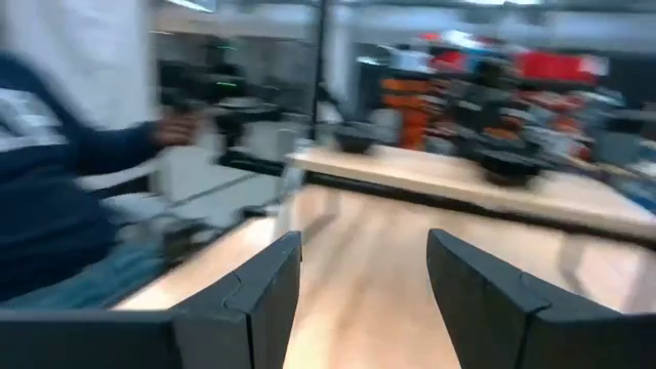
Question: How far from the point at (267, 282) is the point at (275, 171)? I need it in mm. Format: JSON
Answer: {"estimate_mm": 839}

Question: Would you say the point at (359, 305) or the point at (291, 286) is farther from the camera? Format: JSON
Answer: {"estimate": "point at (359, 305)"}

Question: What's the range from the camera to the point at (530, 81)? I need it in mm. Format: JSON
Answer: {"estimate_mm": 2031}

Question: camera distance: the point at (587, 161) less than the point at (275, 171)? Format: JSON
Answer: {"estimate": false}

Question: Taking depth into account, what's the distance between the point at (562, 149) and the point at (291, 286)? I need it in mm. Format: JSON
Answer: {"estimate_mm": 2463}

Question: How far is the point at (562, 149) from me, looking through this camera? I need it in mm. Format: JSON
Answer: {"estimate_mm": 2052}

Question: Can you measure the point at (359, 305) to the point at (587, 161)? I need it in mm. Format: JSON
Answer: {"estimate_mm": 2201}

